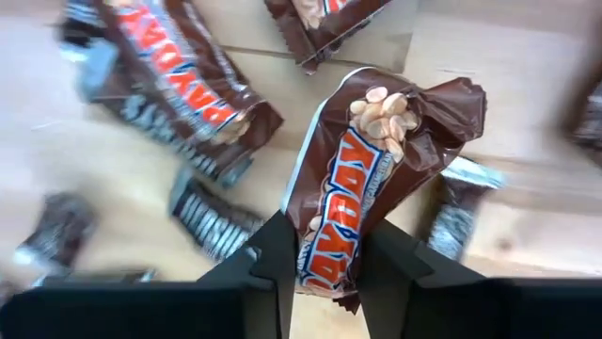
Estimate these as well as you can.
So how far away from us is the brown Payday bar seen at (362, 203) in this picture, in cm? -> roughly 8.0 cm
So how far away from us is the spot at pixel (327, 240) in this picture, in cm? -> roughly 8.1 cm
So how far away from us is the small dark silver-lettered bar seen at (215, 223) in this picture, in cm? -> roughly 15.2 cm
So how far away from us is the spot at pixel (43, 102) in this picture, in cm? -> roughly 15.8 cm
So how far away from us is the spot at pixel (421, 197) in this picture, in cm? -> roughly 15.5 cm
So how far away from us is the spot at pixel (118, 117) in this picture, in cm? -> roughly 15.6 cm
